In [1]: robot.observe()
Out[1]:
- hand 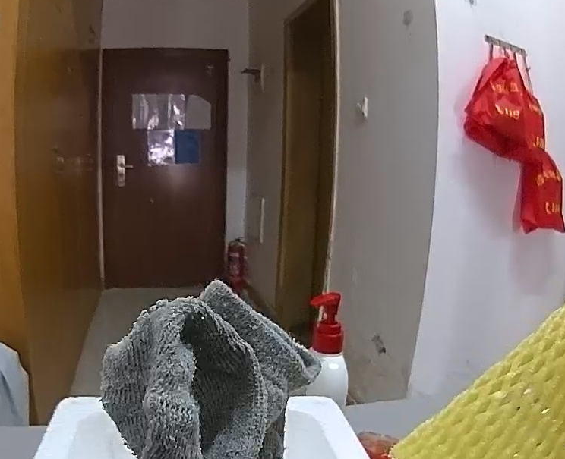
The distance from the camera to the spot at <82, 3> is 2.4 meters.
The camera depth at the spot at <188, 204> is 3.9 meters.
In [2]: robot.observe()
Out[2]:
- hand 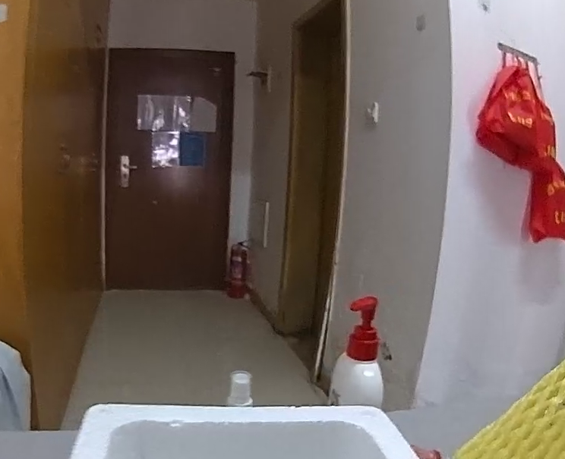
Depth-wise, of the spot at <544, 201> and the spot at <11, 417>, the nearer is the spot at <11, 417>.
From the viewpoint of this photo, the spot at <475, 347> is 1.6 meters away.
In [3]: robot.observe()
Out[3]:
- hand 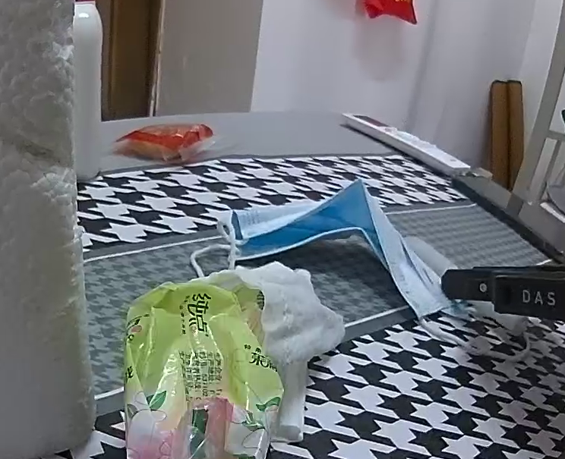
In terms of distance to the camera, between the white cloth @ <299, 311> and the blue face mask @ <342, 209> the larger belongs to the blue face mask.
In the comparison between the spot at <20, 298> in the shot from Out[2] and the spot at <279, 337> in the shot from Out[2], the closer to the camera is the spot at <20, 298> in the shot from Out[2].
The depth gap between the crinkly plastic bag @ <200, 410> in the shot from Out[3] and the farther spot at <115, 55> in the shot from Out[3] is 2.5 meters.
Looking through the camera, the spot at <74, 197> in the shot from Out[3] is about 0.1 meters away.
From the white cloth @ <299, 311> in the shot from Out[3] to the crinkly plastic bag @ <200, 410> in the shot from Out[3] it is 0.1 meters.
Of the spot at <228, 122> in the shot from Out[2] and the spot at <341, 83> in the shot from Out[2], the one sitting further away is the spot at <228, 122> in the shot from Out[2].
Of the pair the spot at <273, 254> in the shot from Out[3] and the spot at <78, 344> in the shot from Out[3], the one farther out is the spot at <273, 254> in the shot from Out[3].
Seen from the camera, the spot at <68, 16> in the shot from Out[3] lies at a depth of 0.1 meters.
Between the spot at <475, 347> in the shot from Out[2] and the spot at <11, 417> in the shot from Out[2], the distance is 1.5 meters.
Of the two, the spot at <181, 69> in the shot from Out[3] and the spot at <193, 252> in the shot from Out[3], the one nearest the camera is the spot at <193, 252> in the shot from Out[3].
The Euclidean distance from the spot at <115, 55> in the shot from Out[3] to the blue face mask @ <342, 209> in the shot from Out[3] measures 2.7 meters.
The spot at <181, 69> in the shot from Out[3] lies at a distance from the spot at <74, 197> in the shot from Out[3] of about 1.9 meters.
